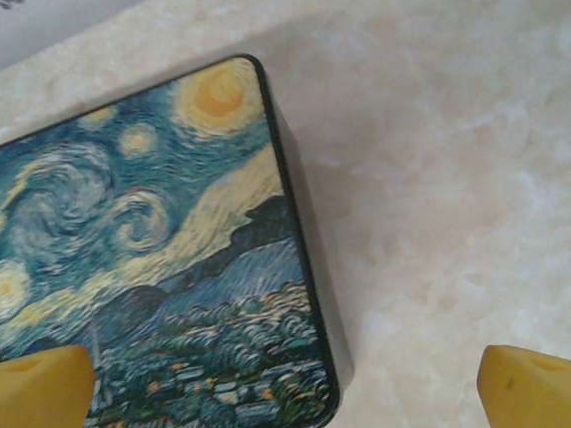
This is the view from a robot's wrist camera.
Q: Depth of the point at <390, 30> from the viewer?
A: Close to 28.2 cm.
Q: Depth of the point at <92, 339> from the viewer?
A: Close to 17.9 cm.
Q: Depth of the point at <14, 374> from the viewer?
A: Close to 7.5 cm.
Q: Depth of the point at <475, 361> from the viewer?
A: Close to 21.2 cm.
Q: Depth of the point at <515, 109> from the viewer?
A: Close to 24.4 cm.
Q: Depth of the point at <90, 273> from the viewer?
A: Close to 18.8 cm.
